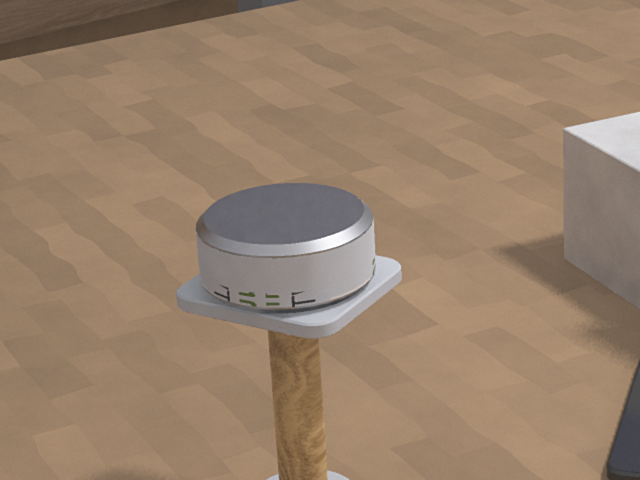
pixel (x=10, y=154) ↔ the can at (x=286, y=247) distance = 66 centimeters
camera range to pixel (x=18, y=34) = 411 centimeters
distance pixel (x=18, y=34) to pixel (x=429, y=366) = 314 centimeters
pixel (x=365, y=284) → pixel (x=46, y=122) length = 71 centimeters
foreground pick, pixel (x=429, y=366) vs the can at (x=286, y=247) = The can at (x=286, y=247)
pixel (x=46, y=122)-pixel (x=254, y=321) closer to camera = Pixel (x=254, y=321)
